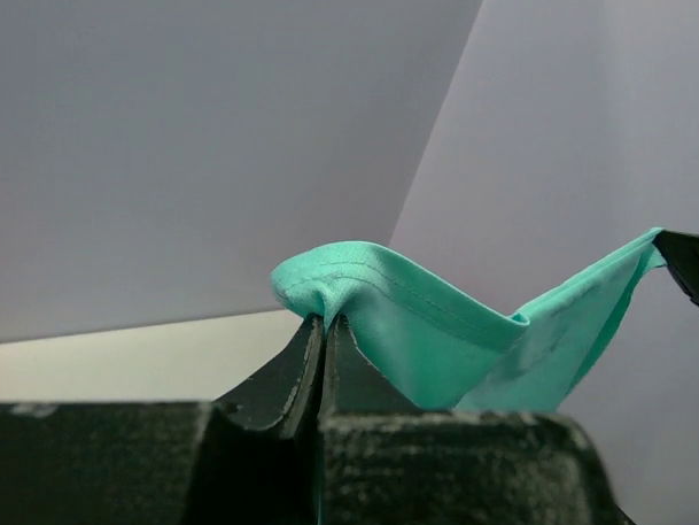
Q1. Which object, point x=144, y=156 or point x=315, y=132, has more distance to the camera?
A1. point x=315, y=132

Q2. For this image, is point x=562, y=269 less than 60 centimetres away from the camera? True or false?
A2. false

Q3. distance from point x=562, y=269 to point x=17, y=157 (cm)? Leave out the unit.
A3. 95.5

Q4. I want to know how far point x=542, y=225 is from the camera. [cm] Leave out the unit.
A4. 92.5

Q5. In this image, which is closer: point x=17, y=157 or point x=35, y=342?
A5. point x=17, y=157

